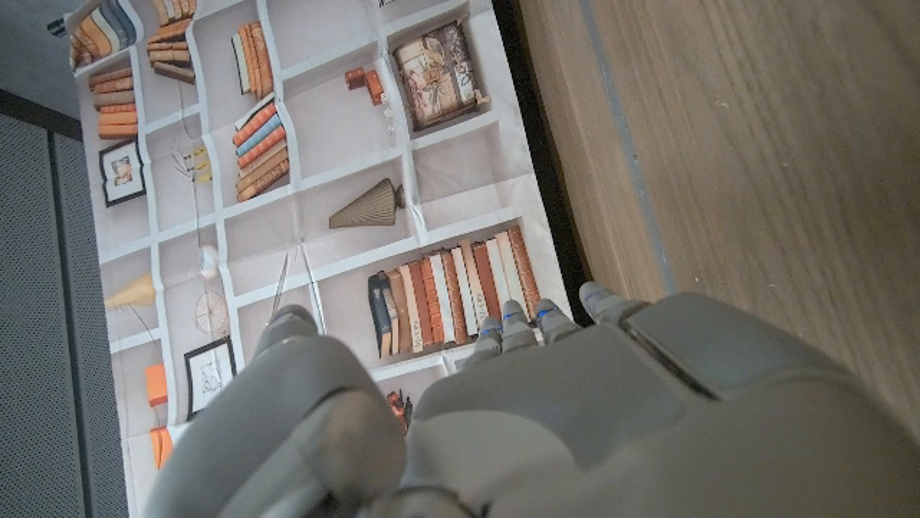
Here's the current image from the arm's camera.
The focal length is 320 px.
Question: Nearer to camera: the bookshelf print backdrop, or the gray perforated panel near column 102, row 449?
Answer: Should be the bookshelf print backdrop.

